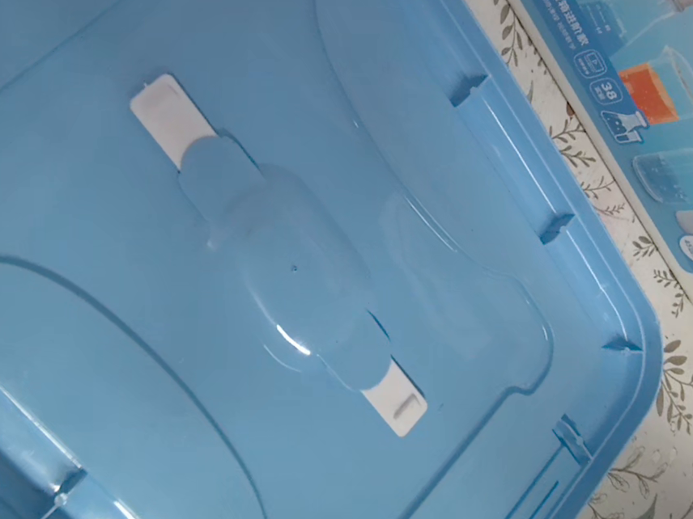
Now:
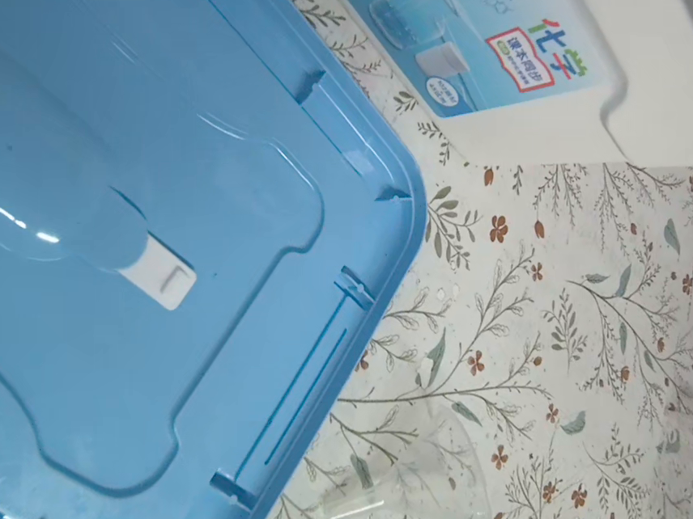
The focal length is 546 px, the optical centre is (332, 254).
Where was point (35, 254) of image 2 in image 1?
[294, 365]
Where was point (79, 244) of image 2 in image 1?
[332, 361]
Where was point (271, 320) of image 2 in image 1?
[487, 459]
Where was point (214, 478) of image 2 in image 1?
out of view
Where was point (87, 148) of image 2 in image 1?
[355, 271]
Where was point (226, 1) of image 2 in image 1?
[491, 141]
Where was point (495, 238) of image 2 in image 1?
out of view
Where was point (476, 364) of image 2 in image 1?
out of view
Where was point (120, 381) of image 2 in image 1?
[346, 497]
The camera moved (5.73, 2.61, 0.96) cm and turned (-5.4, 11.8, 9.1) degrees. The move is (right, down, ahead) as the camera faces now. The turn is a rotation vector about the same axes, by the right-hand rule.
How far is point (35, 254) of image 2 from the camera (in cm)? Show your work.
Match in image 1: (294, 365)
Lens distortion: small
With the camera's turn undone = (294, 365) rotated by (5.4, -11.8, -9.1) degrees = (194, 329)
Parallax in x = 194 - 35 = 159 px
Pixels from centre = 194 - 332 = -138 px
Depth = (focal length × move right - pixels from centre × move ahead) / parallax = (546 × 5.73 - (-138) × 0.96) / 159 = (3128.58 - (-132.48)) / 159 = 3261.06 / 159 = 20.5 cm
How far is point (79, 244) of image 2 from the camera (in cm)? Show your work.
Match in image 1: (332, 361)
Lens distortion: small
With the camera's turn undone = (332, 361) rotated by (5.4, -11.8, -9.1) degrees = (232, 318)
Parallax in x = 232 - 79 = 153 px
Pixels from centre = 232 - 332 = -100 px
Depth = (focal length × move right - pixels from centre × move ahead) / parallax = (546 × 5.73 - (-100) × 0.96) / 153 = (3128.58 - (-96)) / 153 = 3224.58 / 153 = 21.1 cm
